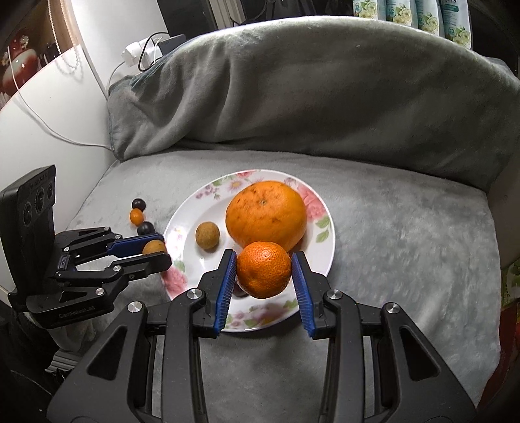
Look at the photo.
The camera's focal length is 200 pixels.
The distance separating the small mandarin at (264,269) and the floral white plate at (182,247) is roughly 5.2 inches.
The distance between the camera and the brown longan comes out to 7.9 inches.
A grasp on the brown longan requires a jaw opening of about 1.1 inches.
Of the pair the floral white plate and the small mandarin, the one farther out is the floral white plate.
